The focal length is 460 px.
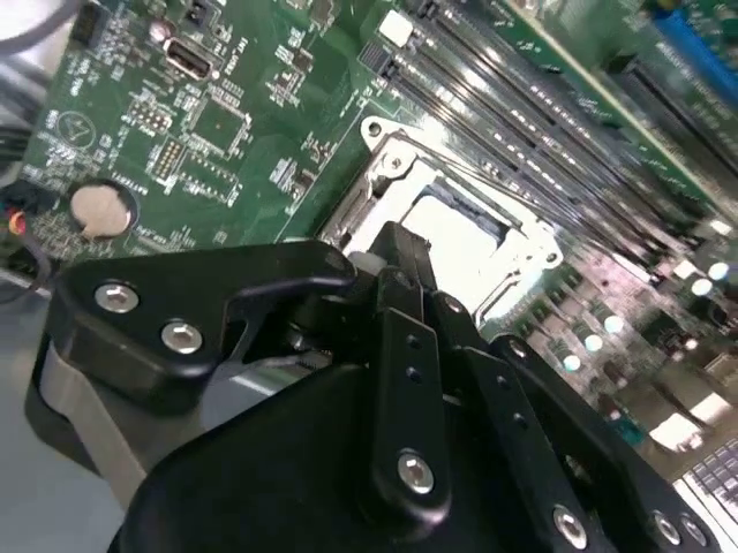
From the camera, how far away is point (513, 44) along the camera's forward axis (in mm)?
150

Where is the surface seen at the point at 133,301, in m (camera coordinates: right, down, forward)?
(-0.038, 0.005, 0.074)

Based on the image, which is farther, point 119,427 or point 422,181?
point 422,181

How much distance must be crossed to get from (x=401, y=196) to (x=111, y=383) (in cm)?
12.3

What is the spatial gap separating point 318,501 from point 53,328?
0.049 m

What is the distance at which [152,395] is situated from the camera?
2.70 inches

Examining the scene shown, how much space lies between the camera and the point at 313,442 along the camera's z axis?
0.071 m

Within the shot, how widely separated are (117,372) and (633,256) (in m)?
0.201

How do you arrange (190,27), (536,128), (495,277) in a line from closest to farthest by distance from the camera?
(190,27) < (536,128) < (495,277)

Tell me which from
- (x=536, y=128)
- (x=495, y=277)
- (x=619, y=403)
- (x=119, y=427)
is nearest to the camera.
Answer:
(x=119, y=427)

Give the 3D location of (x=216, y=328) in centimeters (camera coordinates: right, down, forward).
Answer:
(-2.6, 1.0, 7.8)

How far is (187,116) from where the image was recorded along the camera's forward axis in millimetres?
158

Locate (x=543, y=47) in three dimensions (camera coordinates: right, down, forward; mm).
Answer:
(52, -66, 133)

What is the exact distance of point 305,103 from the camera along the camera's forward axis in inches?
6.28

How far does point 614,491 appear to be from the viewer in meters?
0.087

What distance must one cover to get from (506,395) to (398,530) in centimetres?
4.1

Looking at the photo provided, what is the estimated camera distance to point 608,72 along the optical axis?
0.162m

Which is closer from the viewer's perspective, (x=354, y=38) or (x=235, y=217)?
(x=354, y=38)

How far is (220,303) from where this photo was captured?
0.275 feet

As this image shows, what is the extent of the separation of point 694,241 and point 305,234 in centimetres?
15.7

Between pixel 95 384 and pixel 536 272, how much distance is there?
0.577 feet

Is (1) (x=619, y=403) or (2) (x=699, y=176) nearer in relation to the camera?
(2) (x=699, y=176)

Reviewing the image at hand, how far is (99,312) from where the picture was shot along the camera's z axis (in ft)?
0.226
